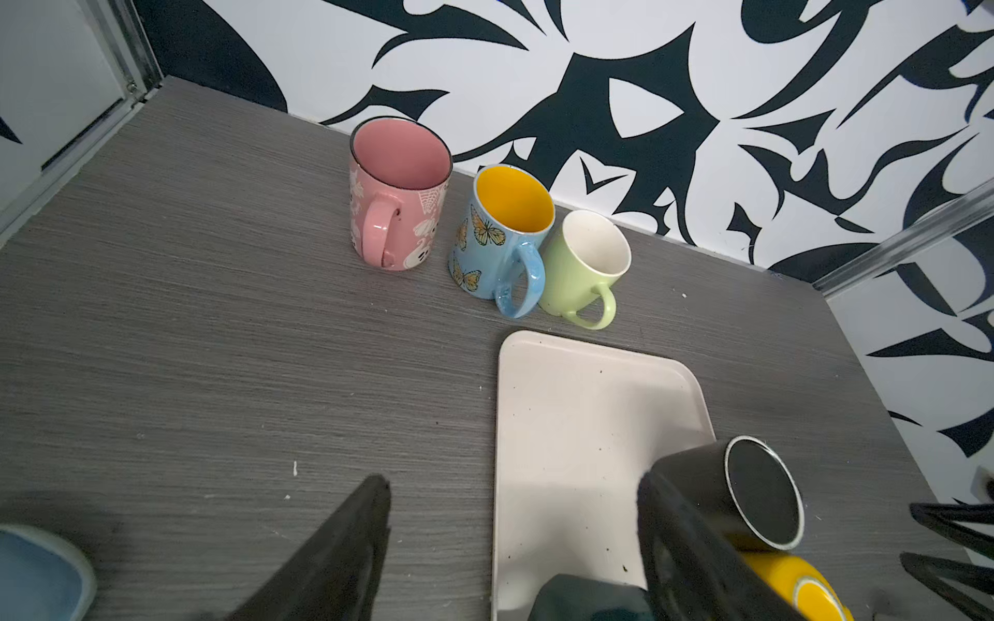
A tight bounding box around the pink ghost-print mug near (402,158) must grow to also include the green mug near (595,255). Which side edge has to be pushed outward, the right or left one?
(1) right (2) left
(1) right
Split the photo with one vertical cut so the black mug near (733,477) and the pink ghost-print mug near (402,158) land in different parts: is the black mug near (733,477) in the right or left part?
(1) left (2) right
(2) right
If a banner gradually covered the image from the bottom up, which of the green mug near (595,255) or the pink ghost-print mug near (402,158) would be hidden first?
(1) the pink ghost-print mug (2) the green mug
(2) the green mug
